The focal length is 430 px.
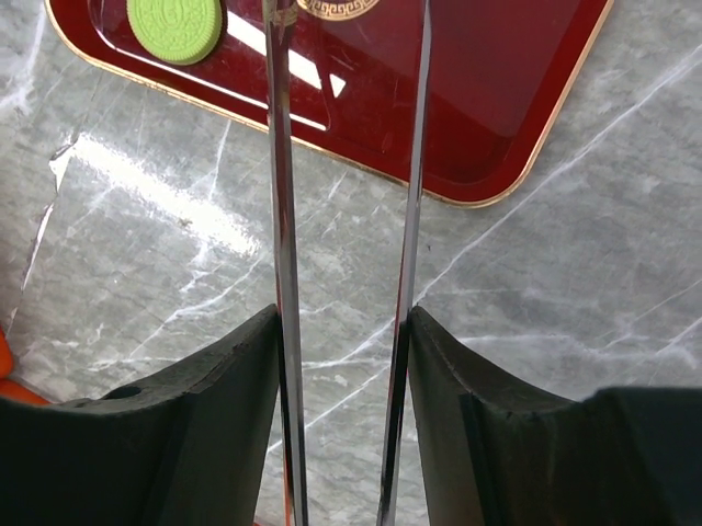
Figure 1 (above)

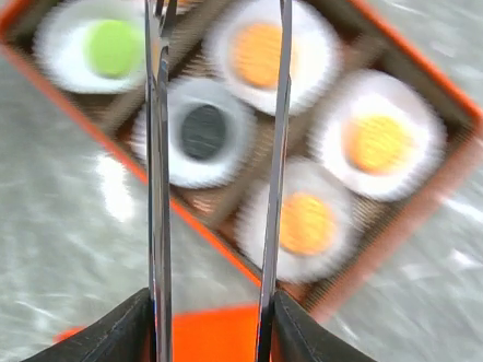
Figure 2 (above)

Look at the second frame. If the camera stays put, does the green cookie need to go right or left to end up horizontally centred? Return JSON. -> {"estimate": "right"}
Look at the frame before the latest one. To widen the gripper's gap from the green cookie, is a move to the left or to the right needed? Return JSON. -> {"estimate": "right"}
